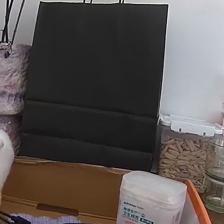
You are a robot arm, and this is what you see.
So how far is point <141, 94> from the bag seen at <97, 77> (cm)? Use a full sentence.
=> The real-world distance between point <141, 94> and the bag seen at <97, 77> is approximately 8.3 cm.
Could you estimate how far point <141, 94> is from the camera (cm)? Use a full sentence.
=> Along the camera's viewing axis, point <141, 94> is 50.4 cm out.
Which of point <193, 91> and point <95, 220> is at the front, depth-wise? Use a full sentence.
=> Between point <193, 91> and point <95, 220>, the one more in the foreground is point <95, 220>.
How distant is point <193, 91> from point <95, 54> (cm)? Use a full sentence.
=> The estimated distance from point <193, 91> to point <95, 54> is 21.8 cm.
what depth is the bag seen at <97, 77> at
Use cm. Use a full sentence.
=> The camera's distance to the bag seen at <97, 77> comes out to 52.3 cm.
